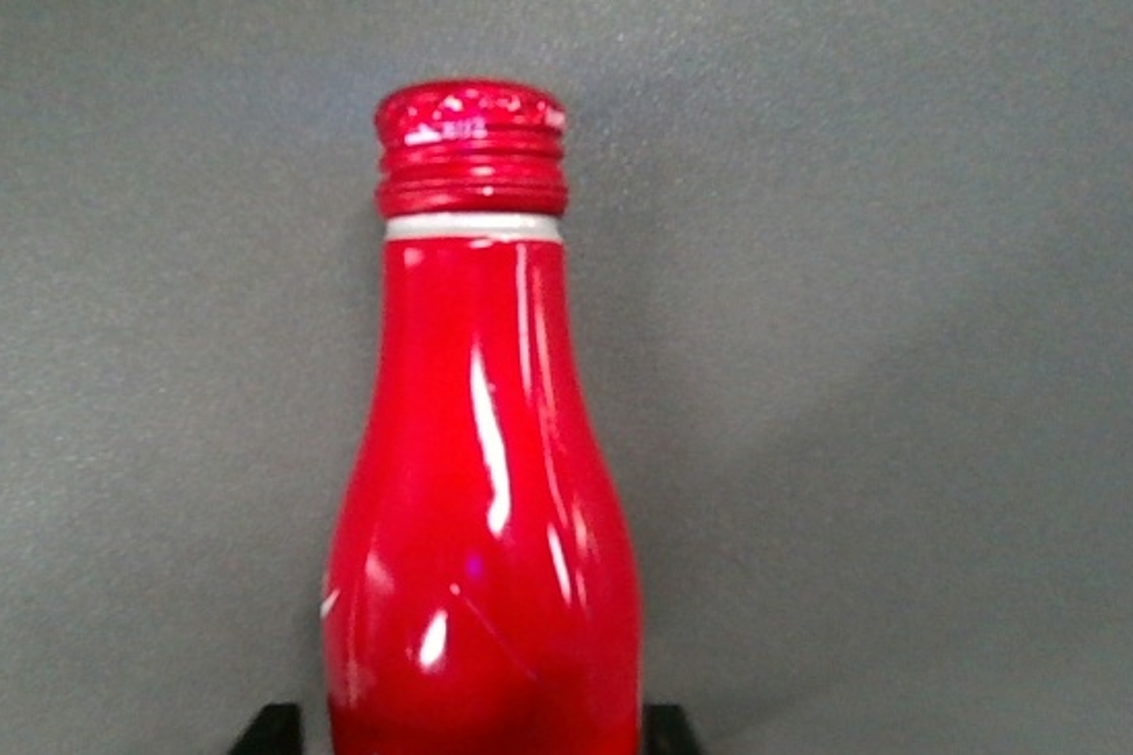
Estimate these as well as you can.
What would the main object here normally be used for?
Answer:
Holding a drink
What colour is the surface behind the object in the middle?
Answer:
The surface is grey.
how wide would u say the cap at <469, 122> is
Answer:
1.9 centimeters
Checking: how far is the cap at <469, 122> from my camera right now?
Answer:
11.2 centimeters
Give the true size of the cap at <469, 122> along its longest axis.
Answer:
2.7 centimeters
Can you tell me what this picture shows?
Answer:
A shiny red bottle with a red screw cap is seen against a plain grey surface, with two dark gripper tips at the bottom edge.
